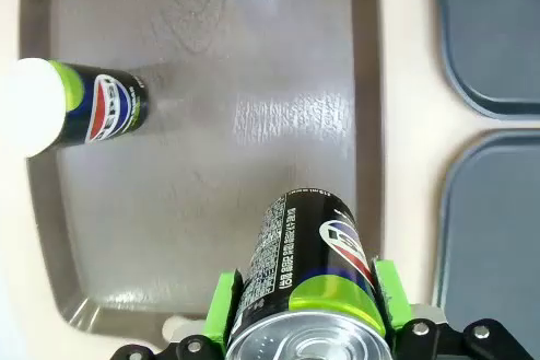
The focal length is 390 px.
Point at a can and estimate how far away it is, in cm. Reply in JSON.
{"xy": [308, 353], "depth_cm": 10.3}
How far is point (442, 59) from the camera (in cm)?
28.0
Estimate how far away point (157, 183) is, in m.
0.302
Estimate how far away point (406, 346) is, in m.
0.093
